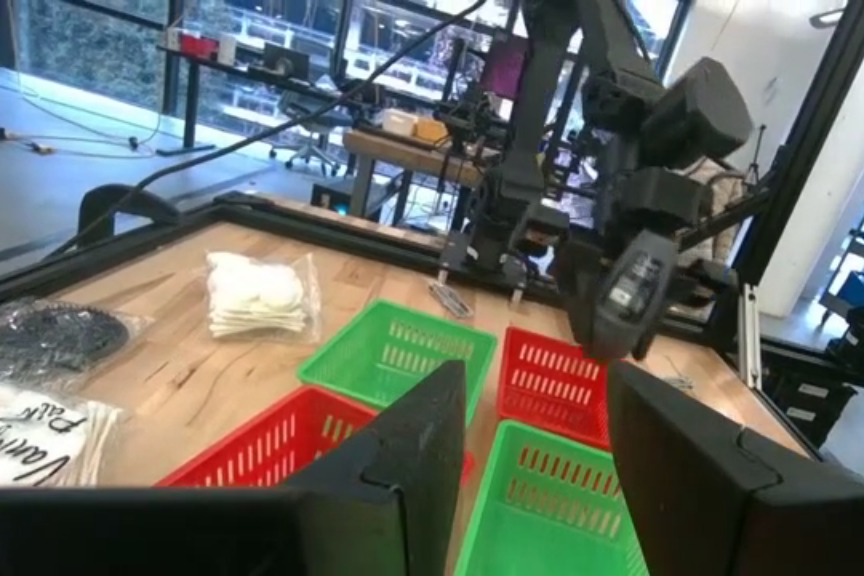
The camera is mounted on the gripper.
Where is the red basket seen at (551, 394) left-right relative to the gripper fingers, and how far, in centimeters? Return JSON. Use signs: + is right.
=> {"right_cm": 4.1}
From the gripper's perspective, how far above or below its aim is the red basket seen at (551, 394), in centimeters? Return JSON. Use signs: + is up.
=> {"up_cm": -20.4}
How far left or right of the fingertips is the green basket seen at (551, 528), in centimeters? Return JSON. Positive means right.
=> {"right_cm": 2.5}
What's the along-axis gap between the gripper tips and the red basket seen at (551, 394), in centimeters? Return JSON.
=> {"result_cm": 33.6}
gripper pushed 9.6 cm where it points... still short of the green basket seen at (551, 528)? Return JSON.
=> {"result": true}
